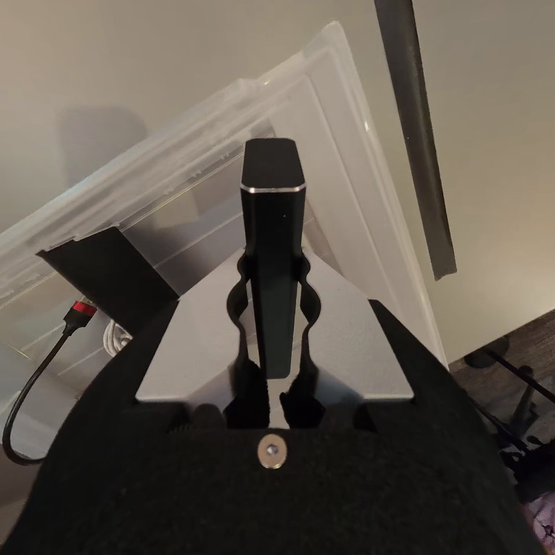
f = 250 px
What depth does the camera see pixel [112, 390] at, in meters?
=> Pixel [112, 390] sits about 0.064 m away.
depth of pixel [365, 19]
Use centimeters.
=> Looks like 16.2 cm.
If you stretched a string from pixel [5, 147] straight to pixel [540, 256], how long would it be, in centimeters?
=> 47.0 cm or so.
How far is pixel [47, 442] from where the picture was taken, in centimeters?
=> Approximately 20.3 cm.
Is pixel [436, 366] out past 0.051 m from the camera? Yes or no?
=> Yes
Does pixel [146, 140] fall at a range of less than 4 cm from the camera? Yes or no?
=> No
